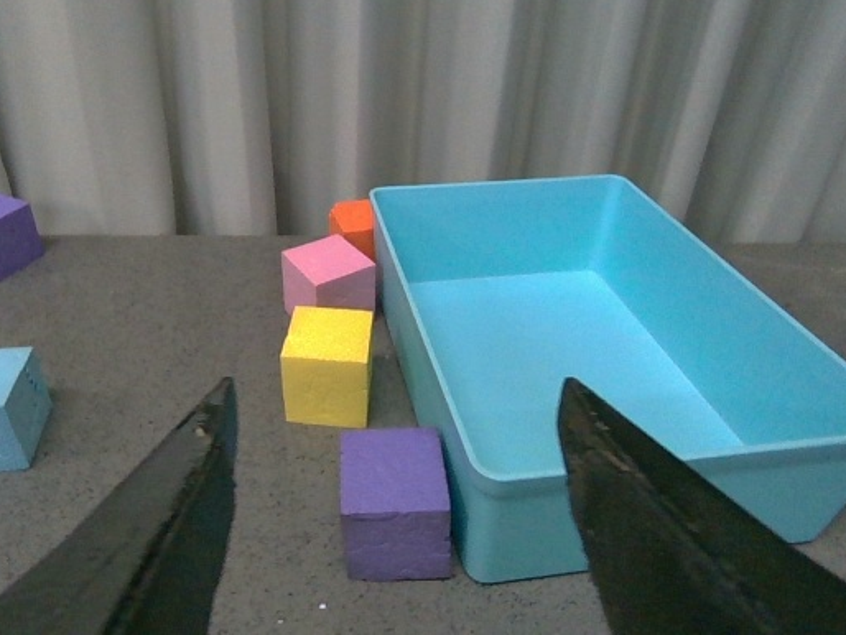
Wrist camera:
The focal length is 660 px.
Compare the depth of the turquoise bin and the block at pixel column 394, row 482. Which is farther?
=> the turquoise bin
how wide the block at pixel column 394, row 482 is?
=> approx. 5.7 centimetres
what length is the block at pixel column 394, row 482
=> approx. 8.1 centimetres
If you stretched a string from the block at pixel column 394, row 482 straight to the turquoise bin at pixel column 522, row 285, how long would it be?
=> approx. 32.1 centimetres
